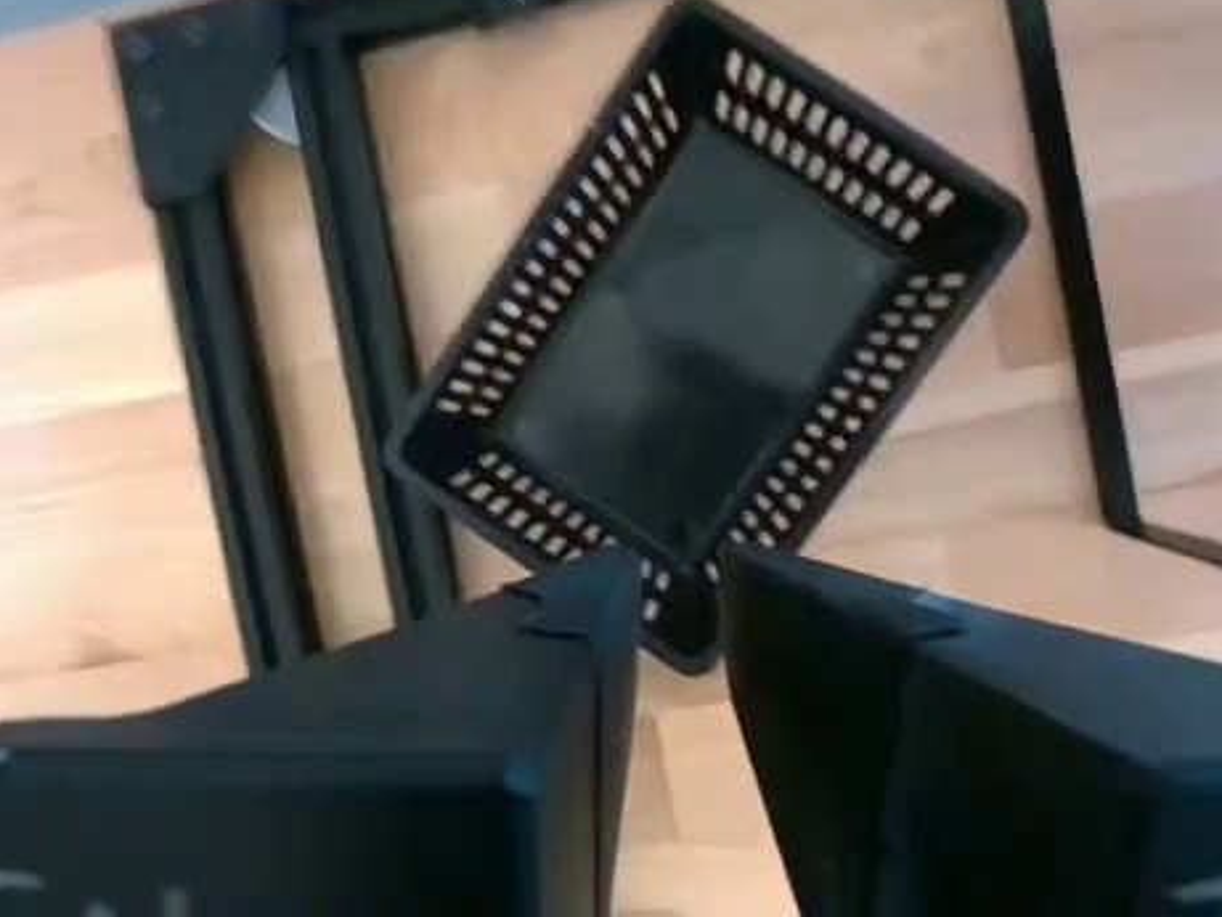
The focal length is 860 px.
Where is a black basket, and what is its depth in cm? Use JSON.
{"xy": [701, 322], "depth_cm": 29.1}
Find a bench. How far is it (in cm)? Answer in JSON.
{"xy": [33, 417], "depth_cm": 32.4}
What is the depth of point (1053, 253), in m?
0.279
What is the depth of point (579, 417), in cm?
29.8
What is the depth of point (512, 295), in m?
0.266
